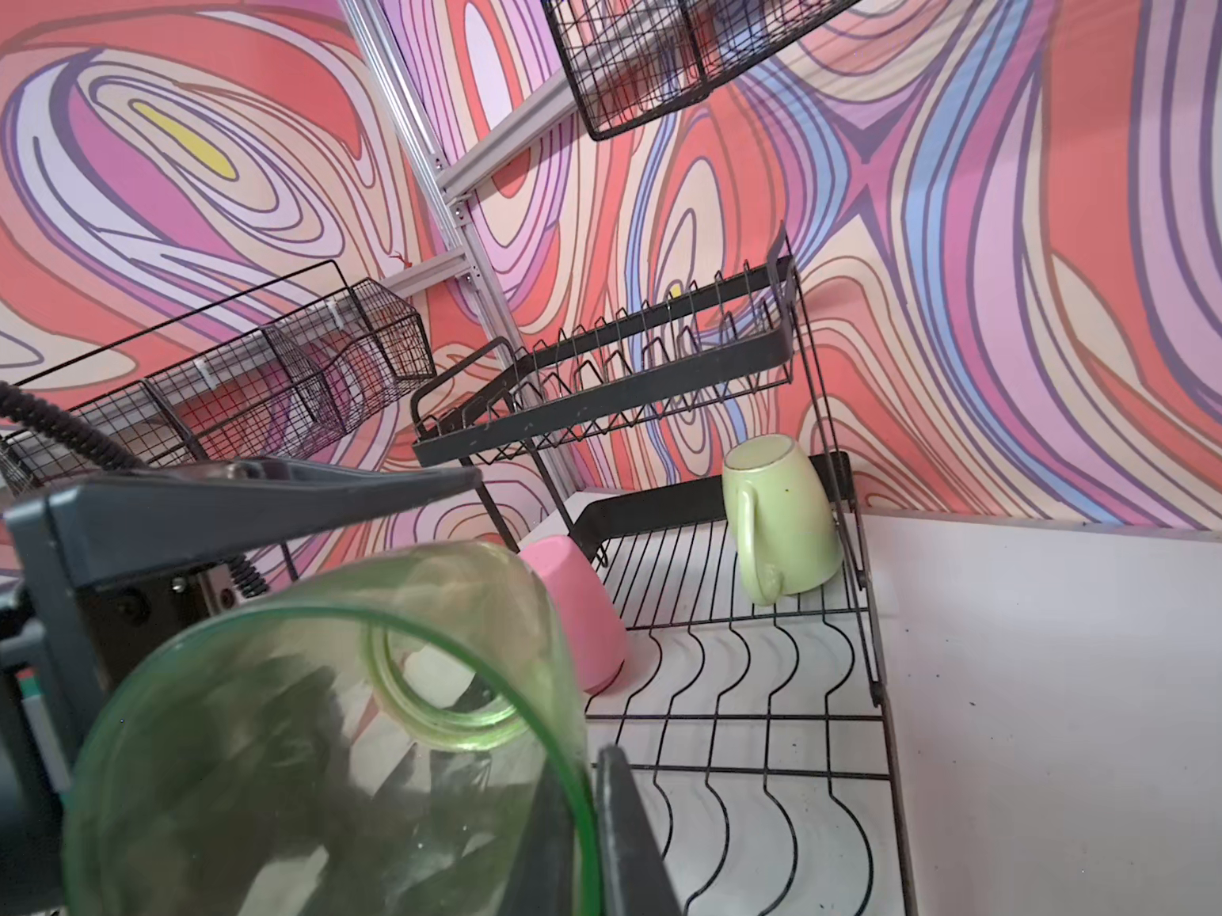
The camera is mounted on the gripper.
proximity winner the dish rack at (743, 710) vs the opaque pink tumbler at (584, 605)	dish rack
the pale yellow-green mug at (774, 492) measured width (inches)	3.1
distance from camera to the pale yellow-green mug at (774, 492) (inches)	16.0
